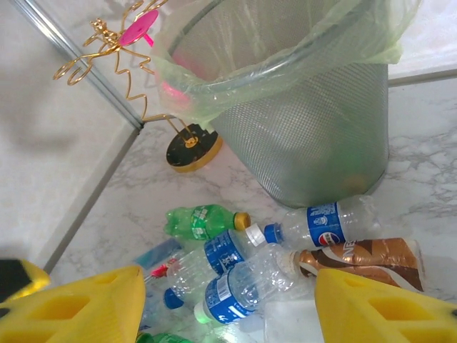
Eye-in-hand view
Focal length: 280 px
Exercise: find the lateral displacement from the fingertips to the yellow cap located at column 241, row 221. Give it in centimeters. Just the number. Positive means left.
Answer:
-1.7
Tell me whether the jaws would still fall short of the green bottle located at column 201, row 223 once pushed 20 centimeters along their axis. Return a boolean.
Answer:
True
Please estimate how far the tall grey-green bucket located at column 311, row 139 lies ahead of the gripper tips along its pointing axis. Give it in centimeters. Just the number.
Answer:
22.4
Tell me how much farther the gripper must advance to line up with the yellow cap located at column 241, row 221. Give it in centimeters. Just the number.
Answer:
30.9
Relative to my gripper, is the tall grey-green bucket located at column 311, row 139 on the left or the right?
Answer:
right
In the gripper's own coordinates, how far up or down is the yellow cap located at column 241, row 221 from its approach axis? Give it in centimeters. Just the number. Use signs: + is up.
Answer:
-18.5
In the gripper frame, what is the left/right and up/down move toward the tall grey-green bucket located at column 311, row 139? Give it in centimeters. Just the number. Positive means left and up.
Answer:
(-8.8, -2.2)
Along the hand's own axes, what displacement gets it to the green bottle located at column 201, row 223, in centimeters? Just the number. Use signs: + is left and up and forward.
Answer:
(+4.9, -19.7, +32.0)
